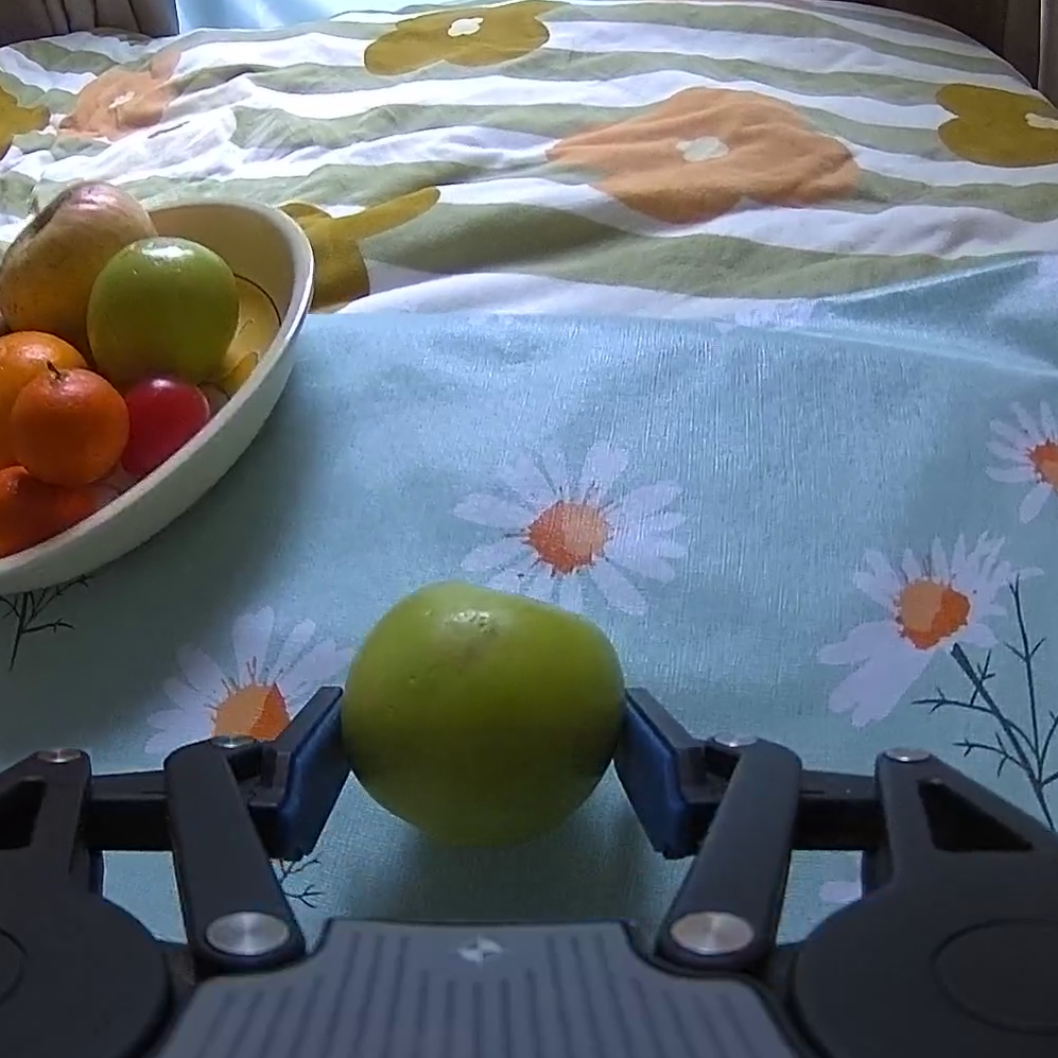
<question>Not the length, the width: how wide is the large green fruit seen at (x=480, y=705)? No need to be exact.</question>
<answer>45 millimeters</answer>
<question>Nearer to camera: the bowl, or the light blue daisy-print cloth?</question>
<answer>the light blue daisy-print cloth</answer>
